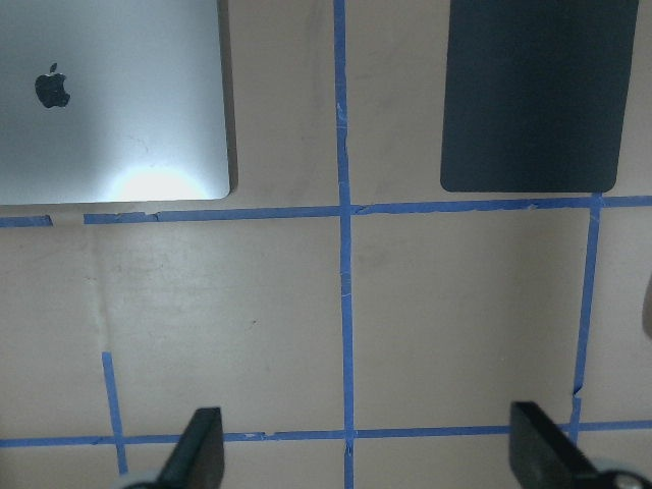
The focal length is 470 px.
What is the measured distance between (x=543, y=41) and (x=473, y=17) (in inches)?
2.59

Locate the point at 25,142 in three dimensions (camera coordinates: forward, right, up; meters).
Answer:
(0.426, -0.278, 0.090)

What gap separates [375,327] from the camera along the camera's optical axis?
0.469m

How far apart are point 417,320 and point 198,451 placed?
36.9 centimetres

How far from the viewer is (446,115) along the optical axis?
1.394ft

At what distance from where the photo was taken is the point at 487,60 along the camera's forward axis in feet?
1.360

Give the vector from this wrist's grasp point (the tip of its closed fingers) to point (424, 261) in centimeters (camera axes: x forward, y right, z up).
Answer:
(29.5, 7.8, 4.1)

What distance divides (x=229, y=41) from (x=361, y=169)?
6.33 inches

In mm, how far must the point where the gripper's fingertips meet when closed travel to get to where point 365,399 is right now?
343

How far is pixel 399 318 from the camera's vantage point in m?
0.467

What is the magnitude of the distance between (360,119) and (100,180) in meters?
0.245

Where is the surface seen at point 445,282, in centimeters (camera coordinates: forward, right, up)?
(45.9, 11.1, -4.0)

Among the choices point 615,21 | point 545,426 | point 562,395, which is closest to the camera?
point 545,426

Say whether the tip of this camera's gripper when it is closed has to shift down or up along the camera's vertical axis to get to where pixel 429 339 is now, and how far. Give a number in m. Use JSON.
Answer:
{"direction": "down", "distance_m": 0.039}

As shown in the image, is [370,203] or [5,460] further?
[5,460]

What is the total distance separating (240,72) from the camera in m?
0.417

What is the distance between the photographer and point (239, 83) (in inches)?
16.47

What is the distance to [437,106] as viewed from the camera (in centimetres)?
42.3

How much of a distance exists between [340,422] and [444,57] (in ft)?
1.216

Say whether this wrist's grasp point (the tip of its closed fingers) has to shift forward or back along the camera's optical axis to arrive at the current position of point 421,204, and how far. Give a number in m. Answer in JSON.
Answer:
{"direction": "forward", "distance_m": 0.283}

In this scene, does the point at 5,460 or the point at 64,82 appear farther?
the point at 5,460

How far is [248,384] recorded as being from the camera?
48.3 centimetres

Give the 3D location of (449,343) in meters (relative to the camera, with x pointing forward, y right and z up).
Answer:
(0.473, 0.118, -0.103)

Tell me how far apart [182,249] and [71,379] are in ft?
0.609

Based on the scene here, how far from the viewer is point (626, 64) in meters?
0.415

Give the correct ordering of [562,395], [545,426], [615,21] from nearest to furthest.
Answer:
[545,426]
[615,21]
[562,395]

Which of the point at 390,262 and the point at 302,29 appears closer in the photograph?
the point at 302,29
